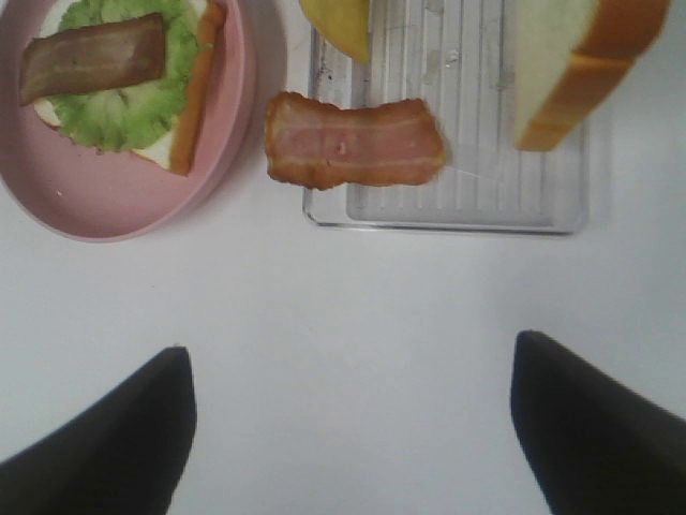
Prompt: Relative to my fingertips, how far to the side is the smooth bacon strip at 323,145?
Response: 0.007 m to the left.

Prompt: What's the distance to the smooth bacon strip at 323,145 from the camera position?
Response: Approx. 0.281 m.

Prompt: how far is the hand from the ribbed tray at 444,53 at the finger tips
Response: Approx. 0.237 m.

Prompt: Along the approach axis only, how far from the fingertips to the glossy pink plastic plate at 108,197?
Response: Approx. 0.253 m.

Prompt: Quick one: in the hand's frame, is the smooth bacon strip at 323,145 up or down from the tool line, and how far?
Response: 0.017 m up.

